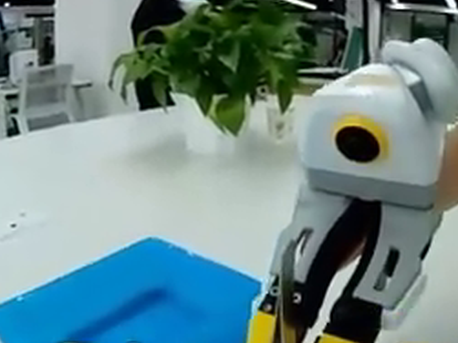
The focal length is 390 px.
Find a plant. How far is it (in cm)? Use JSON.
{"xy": [236, 50], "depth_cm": 63.8}
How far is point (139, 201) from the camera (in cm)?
54.9
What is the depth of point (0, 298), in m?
0.301
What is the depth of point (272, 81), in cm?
70.5
